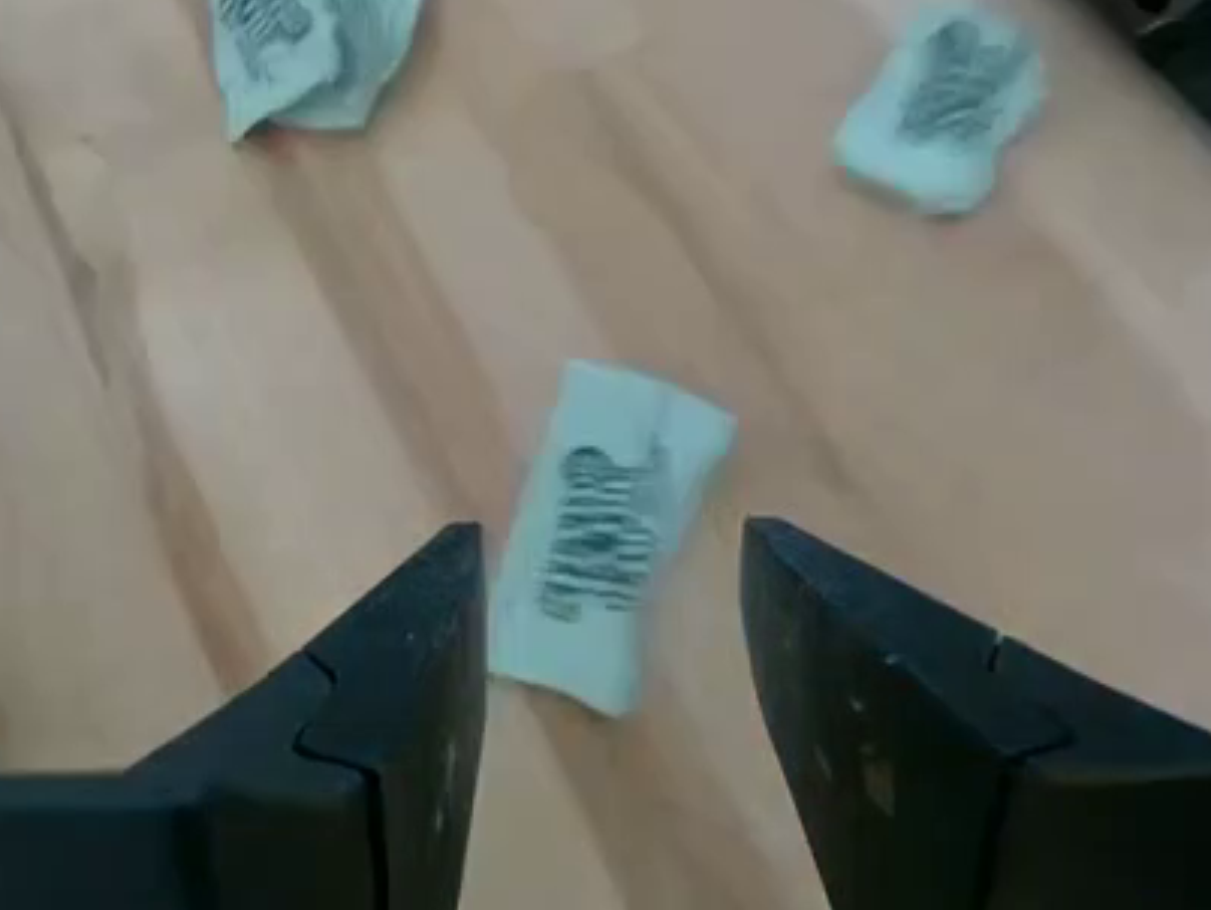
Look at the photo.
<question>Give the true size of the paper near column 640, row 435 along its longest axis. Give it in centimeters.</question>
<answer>About 6.1 cm.</answer>
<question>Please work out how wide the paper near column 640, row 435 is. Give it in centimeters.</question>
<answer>About 2.9 cm.</answer>
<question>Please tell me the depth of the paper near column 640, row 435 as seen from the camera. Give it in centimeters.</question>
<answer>About 18.8 cm.</answer>
